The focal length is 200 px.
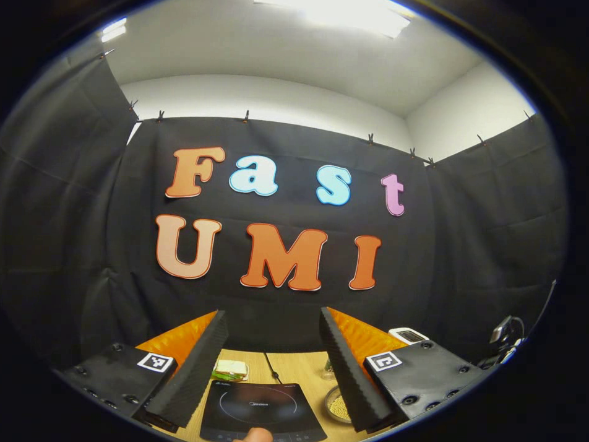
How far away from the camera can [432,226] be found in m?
1.067

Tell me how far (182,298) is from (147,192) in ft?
1.925

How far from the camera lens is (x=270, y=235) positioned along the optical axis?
0.817m

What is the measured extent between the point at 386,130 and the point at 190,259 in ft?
9.401

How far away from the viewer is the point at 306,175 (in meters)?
0.964

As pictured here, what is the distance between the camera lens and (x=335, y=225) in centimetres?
90.4

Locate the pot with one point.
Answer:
(336, 406)

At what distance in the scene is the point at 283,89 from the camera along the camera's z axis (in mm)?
2024

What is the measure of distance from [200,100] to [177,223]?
1995mm

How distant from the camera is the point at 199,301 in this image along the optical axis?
0.705 meters

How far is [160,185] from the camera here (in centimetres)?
76.7

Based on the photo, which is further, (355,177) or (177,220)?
(355,177)

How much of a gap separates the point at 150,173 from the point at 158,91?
219.9 cm

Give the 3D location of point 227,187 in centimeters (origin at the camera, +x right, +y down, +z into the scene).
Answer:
(-29.7, -17.1, 84.5)

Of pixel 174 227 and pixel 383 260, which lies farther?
pixel 383 260

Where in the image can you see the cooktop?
(260, 409)

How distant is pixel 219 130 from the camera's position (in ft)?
3.144

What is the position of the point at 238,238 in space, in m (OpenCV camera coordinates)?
(-0.230, 0.081, 0.791)

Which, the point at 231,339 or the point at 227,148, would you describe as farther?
the point at 227,148
